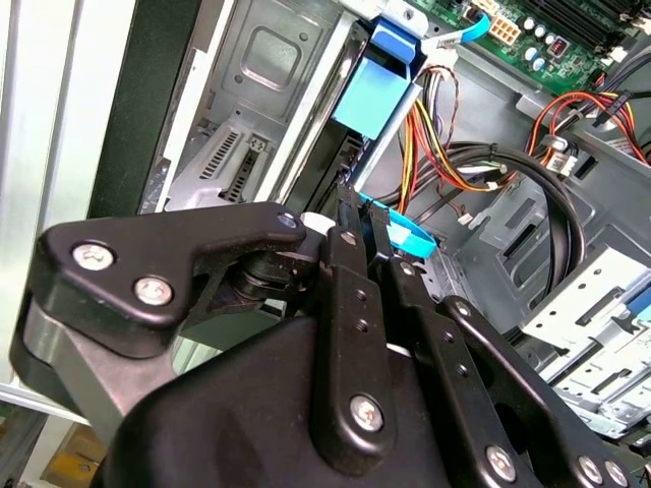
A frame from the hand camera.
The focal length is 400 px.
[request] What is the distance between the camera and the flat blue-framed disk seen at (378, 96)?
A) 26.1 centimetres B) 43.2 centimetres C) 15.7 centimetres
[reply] C
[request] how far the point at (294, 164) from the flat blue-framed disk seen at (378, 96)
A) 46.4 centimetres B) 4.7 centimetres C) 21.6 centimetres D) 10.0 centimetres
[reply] B
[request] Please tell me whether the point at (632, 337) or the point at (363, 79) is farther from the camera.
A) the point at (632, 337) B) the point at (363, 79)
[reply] A
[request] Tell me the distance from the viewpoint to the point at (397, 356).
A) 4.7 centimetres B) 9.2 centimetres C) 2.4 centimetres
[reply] B
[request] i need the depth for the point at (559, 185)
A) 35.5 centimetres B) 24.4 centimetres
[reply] B
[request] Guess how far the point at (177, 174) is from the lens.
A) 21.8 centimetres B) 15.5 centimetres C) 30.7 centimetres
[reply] A
